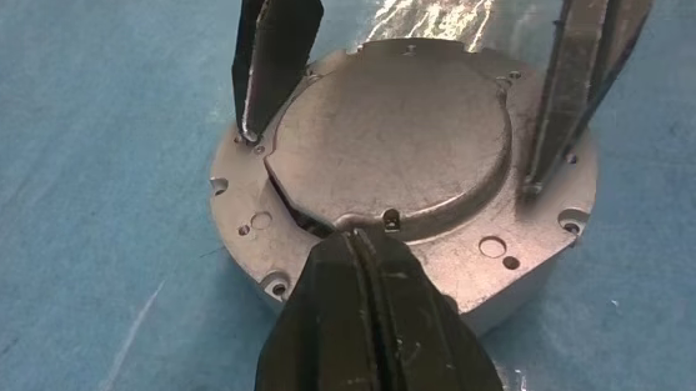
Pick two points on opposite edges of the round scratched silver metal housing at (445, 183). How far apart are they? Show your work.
Real span ≈ 9.3 cm
Opposite edges: (216, 154), (593, 203)
Span in pixels = sqrt((593 - 216)^2 + (203 - 154)^2) = 380 px
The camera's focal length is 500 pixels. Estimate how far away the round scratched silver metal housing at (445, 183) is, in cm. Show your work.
Depth = focal length * real span / span in pixels = 500 * 9.3 / 380 = 12.2 cm
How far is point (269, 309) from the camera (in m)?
0.144
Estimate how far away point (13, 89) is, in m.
0.221
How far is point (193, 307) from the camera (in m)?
0.147
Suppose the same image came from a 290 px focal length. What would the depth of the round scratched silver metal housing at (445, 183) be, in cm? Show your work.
Depth = focal length * real span / span in pixels = 290 * 9.3 / 380 = 7.1 cm
